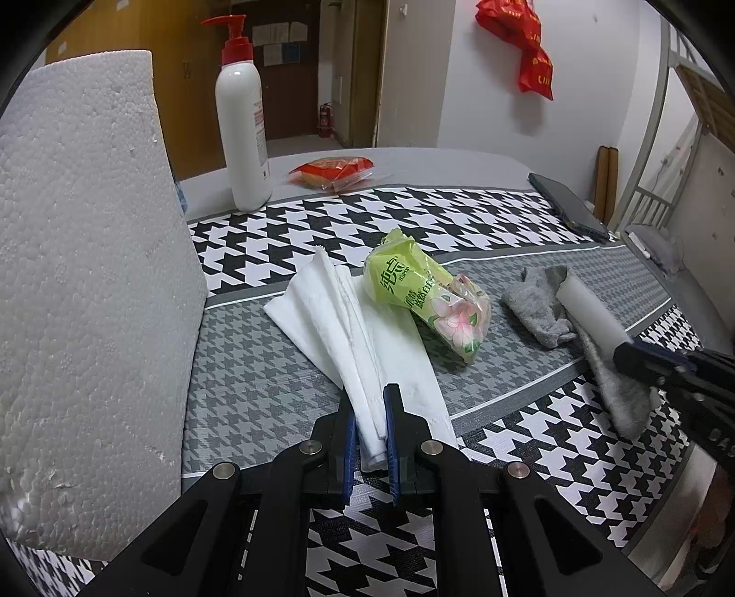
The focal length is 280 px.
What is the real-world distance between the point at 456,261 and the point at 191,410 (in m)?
0.20

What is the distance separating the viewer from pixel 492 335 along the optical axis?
159 mm

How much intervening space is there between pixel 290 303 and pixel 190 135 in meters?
1.90

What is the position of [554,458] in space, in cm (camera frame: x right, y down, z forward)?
(9.5, 7.1, 10.9)

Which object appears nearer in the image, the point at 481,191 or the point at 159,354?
the point at 159,354

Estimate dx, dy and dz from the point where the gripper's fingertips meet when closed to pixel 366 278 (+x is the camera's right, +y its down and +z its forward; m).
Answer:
(-0.001, -0.057, 0.020)

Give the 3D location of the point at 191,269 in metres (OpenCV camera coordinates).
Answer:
(-0.105, -0.029, 0.142)

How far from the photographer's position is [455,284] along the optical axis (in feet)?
0.45

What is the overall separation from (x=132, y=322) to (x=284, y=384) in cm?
7.9

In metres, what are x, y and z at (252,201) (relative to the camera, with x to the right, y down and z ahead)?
(-0.109, -0.110, 0.233)

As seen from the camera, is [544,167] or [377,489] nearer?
[377,489]

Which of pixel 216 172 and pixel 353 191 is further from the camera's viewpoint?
pixel 216 172

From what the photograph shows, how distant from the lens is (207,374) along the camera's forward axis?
0.436 feet

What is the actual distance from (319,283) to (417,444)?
0.326 ft

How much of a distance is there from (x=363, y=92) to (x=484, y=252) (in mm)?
2621

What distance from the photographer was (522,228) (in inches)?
9.81

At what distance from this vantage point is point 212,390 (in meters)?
0.13

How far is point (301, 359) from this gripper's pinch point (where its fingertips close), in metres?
0.04

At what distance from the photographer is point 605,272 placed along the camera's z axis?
0.720 feet

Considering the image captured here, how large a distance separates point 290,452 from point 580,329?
6.99 inches

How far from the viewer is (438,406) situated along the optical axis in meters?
0.13

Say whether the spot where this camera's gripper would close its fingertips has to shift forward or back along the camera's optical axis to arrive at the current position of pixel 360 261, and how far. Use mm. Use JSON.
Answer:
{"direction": "forward", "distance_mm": 65}

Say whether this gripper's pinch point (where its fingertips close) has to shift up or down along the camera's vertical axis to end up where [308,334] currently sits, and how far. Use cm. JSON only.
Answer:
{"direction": "up", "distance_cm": 2.7}

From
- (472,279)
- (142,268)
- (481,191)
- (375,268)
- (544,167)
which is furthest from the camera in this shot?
(544,167)

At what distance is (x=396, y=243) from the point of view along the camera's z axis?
144 millimetres

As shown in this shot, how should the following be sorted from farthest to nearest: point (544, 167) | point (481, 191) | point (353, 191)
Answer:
point (544, 167) → point (481, 191) → point (353, 191)

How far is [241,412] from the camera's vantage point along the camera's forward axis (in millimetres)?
122
